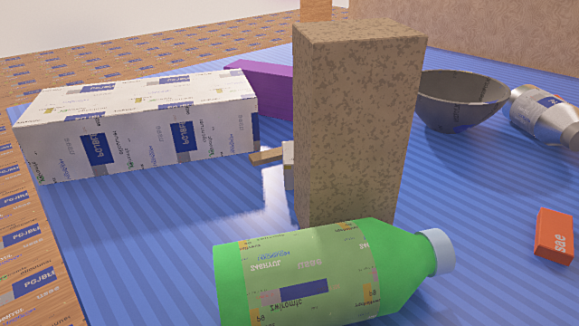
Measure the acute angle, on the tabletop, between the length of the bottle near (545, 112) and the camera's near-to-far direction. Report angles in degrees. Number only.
6
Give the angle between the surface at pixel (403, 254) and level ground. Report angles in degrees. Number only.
44
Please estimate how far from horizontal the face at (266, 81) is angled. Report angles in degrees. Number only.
90
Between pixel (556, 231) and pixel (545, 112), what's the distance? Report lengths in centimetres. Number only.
17.7
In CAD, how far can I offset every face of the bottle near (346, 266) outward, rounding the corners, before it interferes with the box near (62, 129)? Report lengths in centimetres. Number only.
17.9
